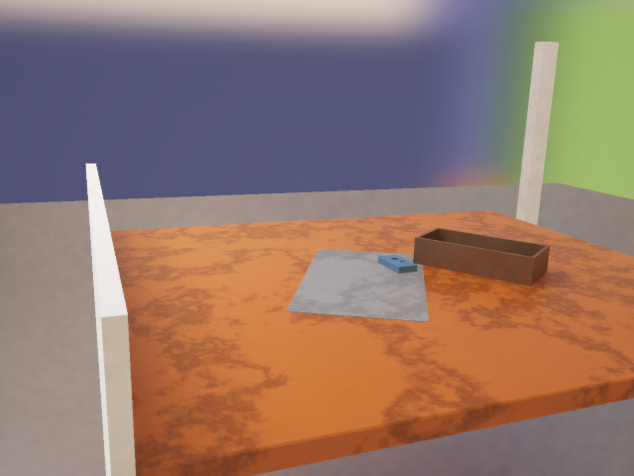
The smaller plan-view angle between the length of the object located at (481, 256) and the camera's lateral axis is 34°.
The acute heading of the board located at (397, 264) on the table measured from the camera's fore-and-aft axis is 25°.
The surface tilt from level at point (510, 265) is 90°.
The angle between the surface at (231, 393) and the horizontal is 0°.
